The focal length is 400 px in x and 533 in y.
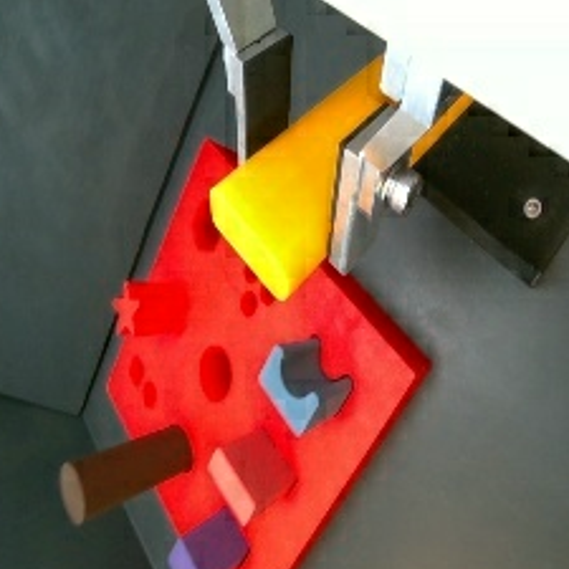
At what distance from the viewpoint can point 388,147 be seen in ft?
0.362

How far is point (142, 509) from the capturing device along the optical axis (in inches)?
17.98

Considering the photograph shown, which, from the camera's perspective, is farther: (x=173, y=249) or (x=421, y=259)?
(x=173, y=249)

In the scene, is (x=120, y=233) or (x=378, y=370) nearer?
(x=378, y=370)

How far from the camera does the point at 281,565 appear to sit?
11.75 inches

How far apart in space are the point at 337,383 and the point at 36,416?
0.436m

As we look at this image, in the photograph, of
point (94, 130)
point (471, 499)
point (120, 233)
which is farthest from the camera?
point (120, 233)

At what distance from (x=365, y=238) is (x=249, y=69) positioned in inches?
2.36

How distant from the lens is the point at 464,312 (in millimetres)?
280

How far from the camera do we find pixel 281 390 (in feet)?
0.791

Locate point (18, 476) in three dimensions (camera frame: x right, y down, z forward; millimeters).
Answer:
(-306, 166, 448)

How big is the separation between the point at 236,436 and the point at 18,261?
309 millimetres

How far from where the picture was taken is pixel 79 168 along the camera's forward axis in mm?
418

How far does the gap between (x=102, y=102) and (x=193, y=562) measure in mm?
336

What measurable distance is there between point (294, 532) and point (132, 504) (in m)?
0.263

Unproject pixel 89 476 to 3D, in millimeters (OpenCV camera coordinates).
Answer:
(-137, 102, 275)

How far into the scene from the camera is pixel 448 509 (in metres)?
0.283

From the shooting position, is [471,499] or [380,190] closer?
[380,190]

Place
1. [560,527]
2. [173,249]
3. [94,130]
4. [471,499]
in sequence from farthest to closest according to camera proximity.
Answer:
[94,130] → [173,249] → [471,499] → [560,527]

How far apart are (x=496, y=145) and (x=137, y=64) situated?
331mm

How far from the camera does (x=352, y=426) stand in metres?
0.270

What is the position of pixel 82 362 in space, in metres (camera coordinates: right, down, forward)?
(-0.257, 0.075, 0.497)

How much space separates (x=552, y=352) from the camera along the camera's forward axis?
0.252m
